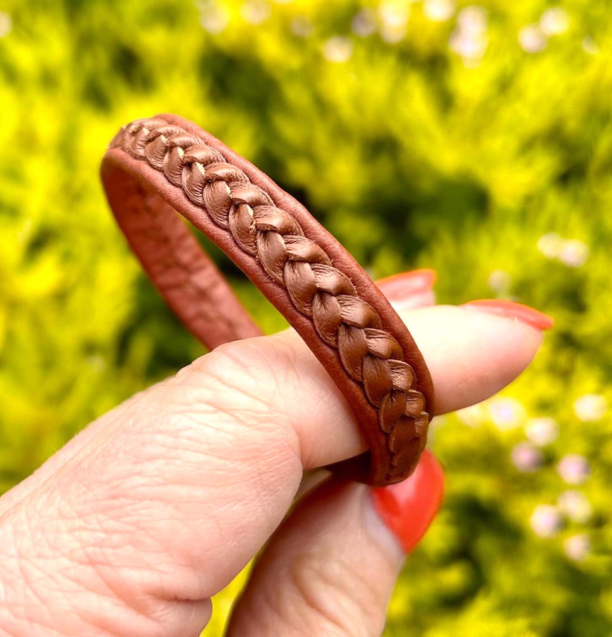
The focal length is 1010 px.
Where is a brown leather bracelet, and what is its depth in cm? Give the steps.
Pixel: (277, 270)
Edges: (119, 132), (425, 430)
Size in the image = √((425 - 119)² + (430 - 132)²) = 427 px
Real size ≈ 6.0 cm
Distance = focal length × real size / size in the image = 1010 × 6.0 / 427 = 14.2 cm
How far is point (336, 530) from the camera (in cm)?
15.7
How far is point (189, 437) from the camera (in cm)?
13.4
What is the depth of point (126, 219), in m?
0.178
